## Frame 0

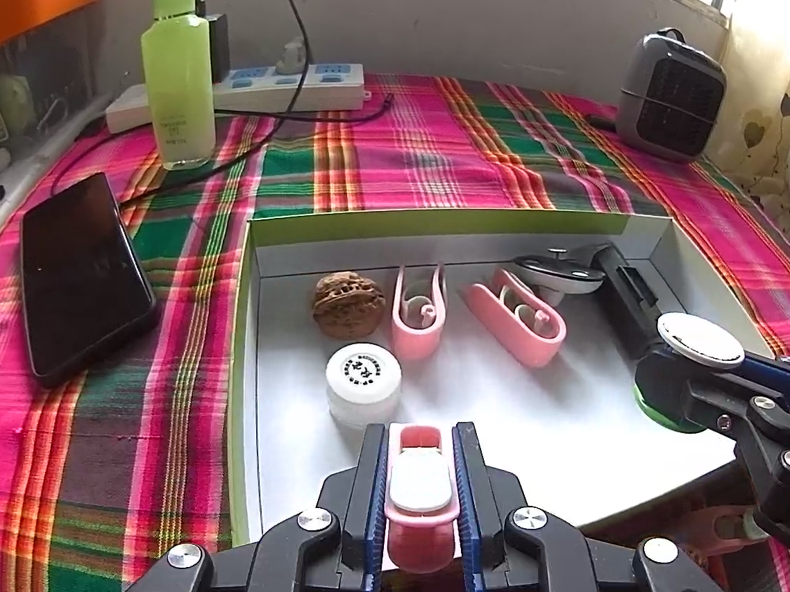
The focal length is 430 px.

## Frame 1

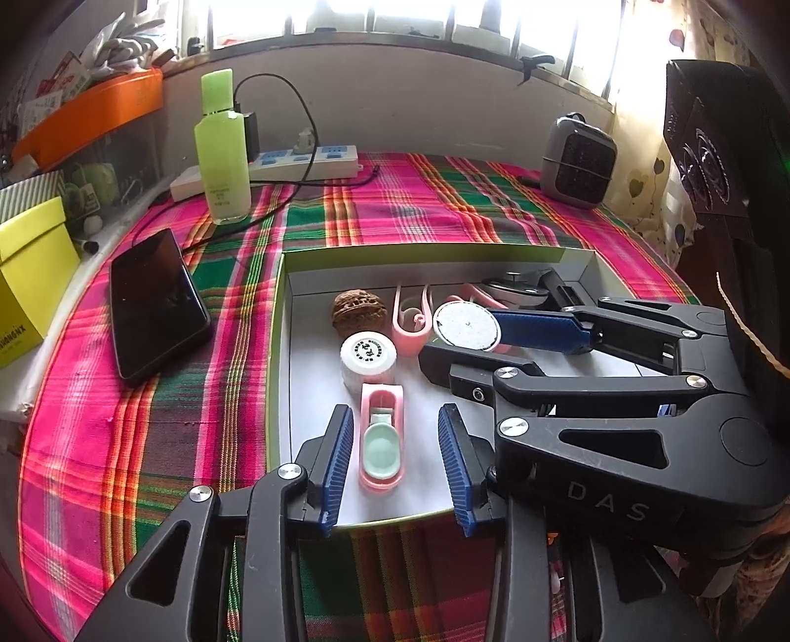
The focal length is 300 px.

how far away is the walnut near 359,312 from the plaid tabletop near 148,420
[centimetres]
13.7
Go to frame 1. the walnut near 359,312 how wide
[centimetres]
2.9
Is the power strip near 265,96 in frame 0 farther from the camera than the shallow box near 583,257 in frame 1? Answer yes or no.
yes
